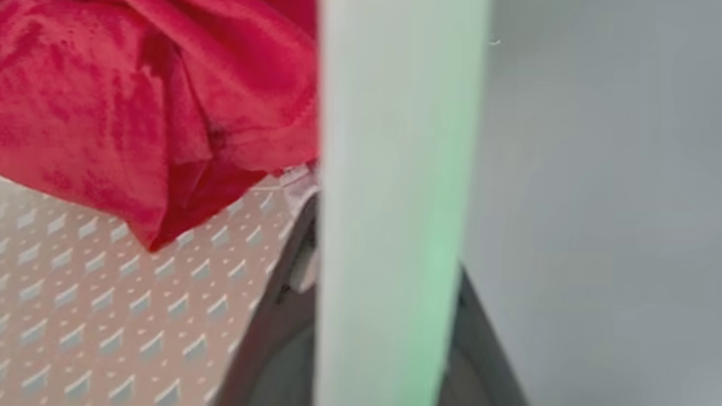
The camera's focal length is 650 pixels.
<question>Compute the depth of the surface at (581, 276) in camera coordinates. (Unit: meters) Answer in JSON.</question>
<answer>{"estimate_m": 0.275}</answer>
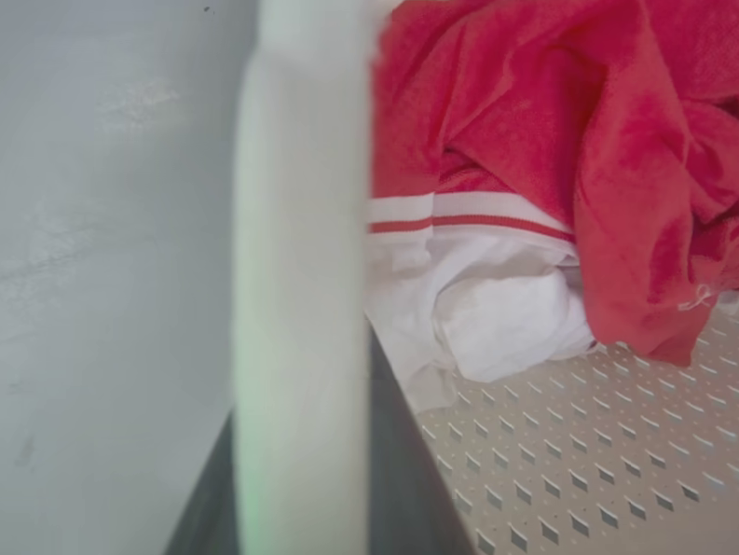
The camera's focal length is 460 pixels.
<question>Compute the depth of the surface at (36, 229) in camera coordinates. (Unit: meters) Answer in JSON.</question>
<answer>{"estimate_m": 0.188}</answer>
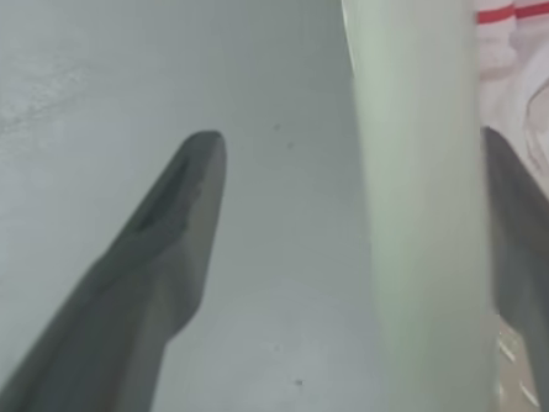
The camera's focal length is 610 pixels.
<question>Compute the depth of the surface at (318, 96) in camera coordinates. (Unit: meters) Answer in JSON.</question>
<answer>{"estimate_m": 0.233}</answer>
